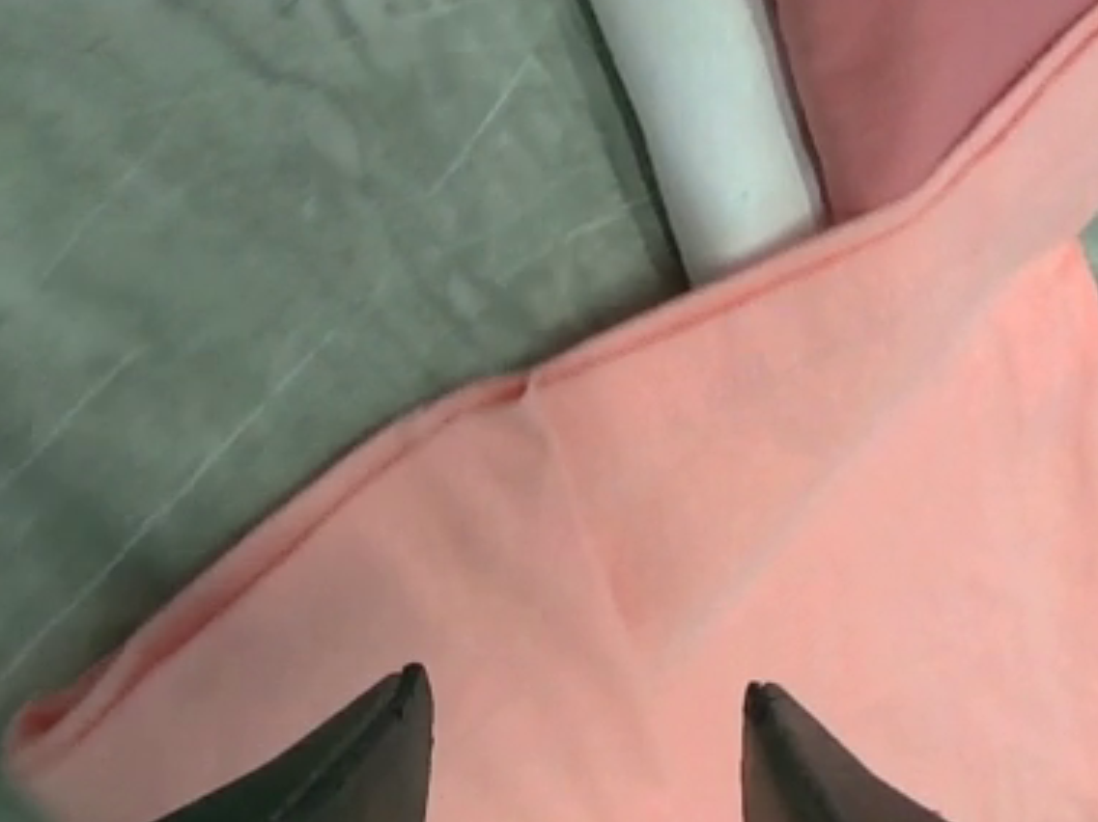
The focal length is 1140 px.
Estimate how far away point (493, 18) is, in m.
0.213
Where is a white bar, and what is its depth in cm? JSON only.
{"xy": [679, 41], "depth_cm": 21.2}
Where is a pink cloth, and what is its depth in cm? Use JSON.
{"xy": [867, 534], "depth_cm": 34.1}
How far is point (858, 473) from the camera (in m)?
0.329
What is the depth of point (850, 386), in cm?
26.3
